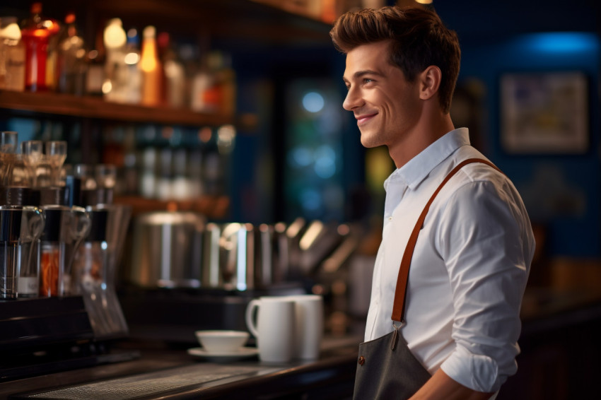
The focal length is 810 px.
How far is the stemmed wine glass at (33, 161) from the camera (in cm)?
210.0
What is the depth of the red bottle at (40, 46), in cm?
242.4
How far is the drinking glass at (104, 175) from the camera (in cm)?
241.2
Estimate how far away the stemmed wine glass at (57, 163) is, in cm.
214.3
